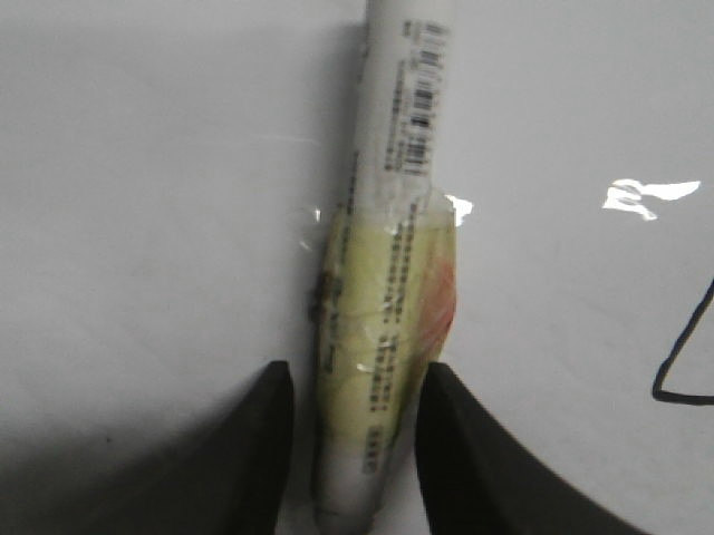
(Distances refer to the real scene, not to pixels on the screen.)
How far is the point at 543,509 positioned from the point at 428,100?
66 mm

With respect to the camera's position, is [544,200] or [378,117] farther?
[544,200]

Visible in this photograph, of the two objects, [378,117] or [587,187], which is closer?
[378,117]

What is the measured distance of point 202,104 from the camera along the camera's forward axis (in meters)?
0.12

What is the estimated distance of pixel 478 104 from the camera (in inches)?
4.76

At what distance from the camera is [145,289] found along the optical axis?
4.66 inches

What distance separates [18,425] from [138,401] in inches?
1.00

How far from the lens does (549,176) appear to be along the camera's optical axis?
0.413ft

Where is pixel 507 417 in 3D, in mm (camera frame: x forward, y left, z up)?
(91, -25, -28)

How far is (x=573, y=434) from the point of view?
13.4 cm

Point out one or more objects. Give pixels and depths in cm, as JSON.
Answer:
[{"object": "white marker", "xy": [385, 280], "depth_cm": 10.1}]

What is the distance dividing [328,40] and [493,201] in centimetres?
5.1

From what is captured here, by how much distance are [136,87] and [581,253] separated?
105mm

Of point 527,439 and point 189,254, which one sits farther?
point 189,254

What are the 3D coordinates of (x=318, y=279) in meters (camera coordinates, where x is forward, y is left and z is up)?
(0.123, 0.009, -0.008)

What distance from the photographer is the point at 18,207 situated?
0.370 ft

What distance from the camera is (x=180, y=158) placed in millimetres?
118

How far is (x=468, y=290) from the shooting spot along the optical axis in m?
0.13
